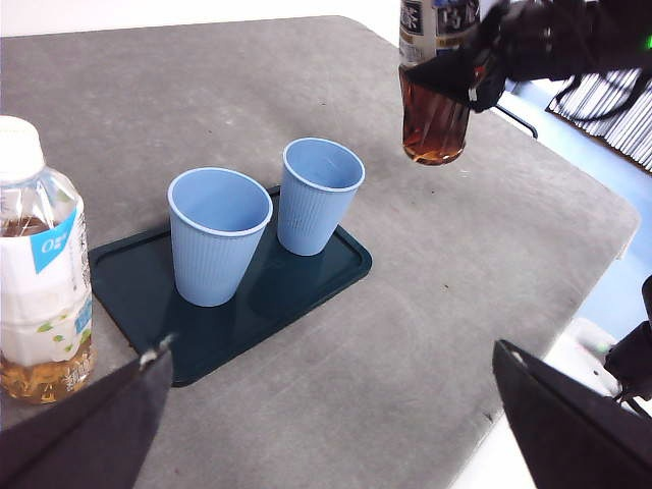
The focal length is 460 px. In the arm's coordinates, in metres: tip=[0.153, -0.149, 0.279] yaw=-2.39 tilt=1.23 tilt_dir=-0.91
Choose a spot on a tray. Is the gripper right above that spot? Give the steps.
Tray: pixel (283, 285)
Going straight down, the gripper lands: below the picture
Gap right in the picture ≈ 0.005 m
Gap up in the picture ≈ 0.261 m
Picture right, in the arm's axes = (cos(yaw), sin(yaw)) = (cos(-2.39), sin(-2.39)) = (-0.731, -0.683)
Picture up, in the arm's axes = (-sin(yaw), cos(yaw)) = (0.683, -0.731)
Move = gap right × picture right + gap up × picture up = 0.005 × (-0.731, -0.683) + 0.261 × (0.683, -0.731) = (0.175, -0.194) m
New position = tip + move = (0.153, -0.149) + (0.175, -0.194) = (0.328, -0.343) m
Distance to move = √(0.175² + (-0.194)²) = 0.261 m
Lined up (within 0.02 m)? 0.261 ≥ 0.02, so no
